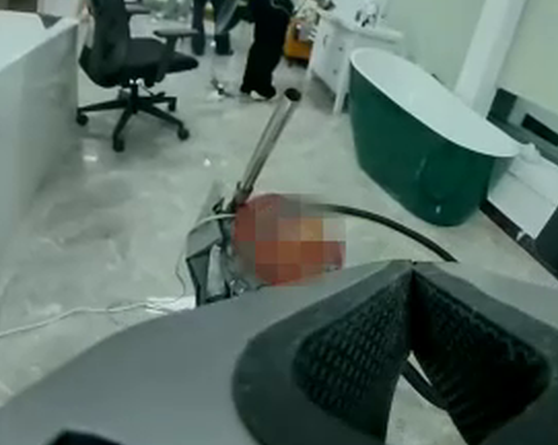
- distance from the surface at (472,262) to the surface at (314,163) (meters)?
- Straight-line distance, the surface at (472,262) to the surface at (314,163): 1.06 meters.
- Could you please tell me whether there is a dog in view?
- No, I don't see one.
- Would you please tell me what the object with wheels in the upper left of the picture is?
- A black office chair.
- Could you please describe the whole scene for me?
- This is an indoor room with a shiny, marbled grey floor, a black office chair on the left and a green bathtub with a white interior on the right. Near the middle, a metal tube leans up beside a reddish object that has been pixelated, with a black hose and a pale cable nearby. Part of the gripper fills the foreground, and someone's legs in dark trousers can be seen at the back.
